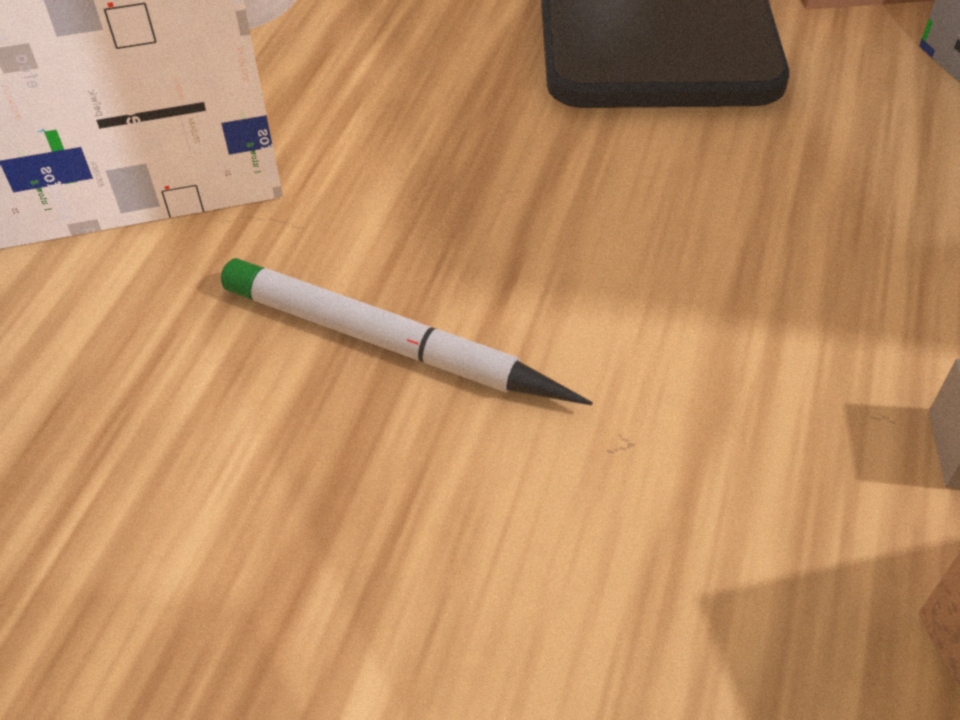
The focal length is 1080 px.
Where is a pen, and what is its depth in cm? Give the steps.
Position in the image: (391, 331)
Edge pixels: (222, 269), (591, 404)
Span in pixels = sqrt((591 - 222)^2 + (404 - 269)^2) = 393 px
Physical span: about 9.3 cm
Distance = focal length * physical span / span in pixels = 1080 * 9.3 / 393 = 25.6 cm
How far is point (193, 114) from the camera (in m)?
0.256
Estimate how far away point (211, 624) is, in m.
0.208
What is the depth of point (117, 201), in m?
0.270
